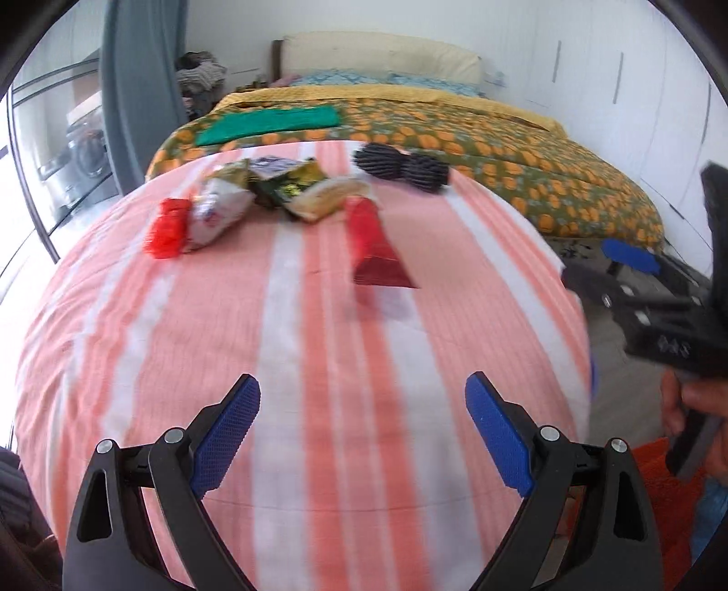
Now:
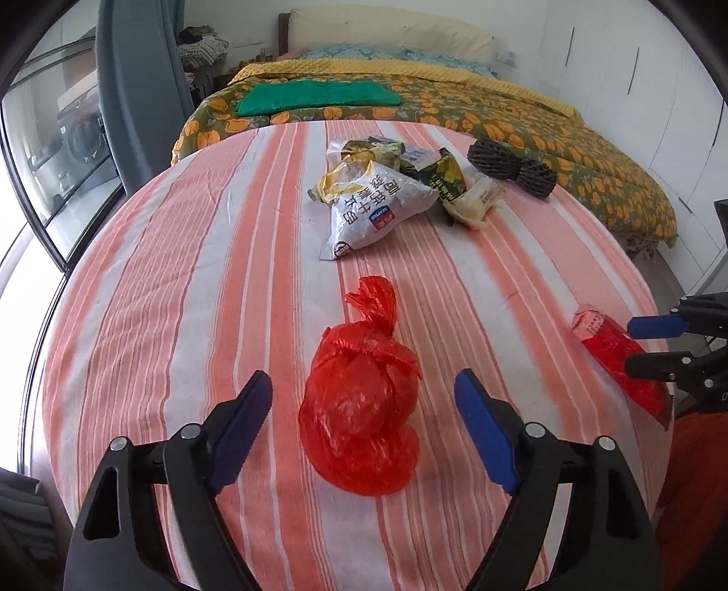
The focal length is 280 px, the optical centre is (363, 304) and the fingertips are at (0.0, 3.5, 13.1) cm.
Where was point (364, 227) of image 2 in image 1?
[201, 226]
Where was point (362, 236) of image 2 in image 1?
[199, 233]
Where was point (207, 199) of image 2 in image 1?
[143, 215]
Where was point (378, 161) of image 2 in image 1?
[218, 176]
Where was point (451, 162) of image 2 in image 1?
[311, 168]
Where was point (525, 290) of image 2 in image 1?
[333, 269]
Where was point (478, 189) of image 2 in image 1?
[317, 187]
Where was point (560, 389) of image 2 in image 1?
[314, 352]
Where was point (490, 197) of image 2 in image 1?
[331, 192]
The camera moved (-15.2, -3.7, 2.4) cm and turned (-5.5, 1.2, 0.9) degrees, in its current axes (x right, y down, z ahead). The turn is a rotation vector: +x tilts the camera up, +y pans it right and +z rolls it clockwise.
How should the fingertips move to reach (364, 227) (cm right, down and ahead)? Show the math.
In image 1: (201, 226)
Lens distortion: too large to triangulate
Depth by eye ≈ 18.0 cm
Right of the camera ≈ 0.1 cm
Down from the camera ≈ -5.1 cm
From the fingertips = (right, down, depth) - fingertips = (0.1, -5.1, 18.0) - (0.0, 3.5, 13.1) = (0.1, -8.6, 4.9) cm
Is that point where the fingertips would close? no
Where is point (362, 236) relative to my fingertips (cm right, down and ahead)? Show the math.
In image 1: (199, 233)
Lens distortion: too large to triangulate
Depth by eye ≈ 18.4 cm
Right of the camera = (x - centre x) × depth / focal length = (362 - 363) × 18.4 / 280 = -0.1 cm
Down from the camera = (y - centre y) × depth / focal length = (236 - 304) × 18.4 / 280 = -4.5 cm
From the fingertips = (right, down, depth) - fingertips = (-0.1, -4.5, 18.4) - (0.0, 3.5, 13.1) = (-0.1, -8.0, 5.3) cm
Is that point where the fingertips would close? no
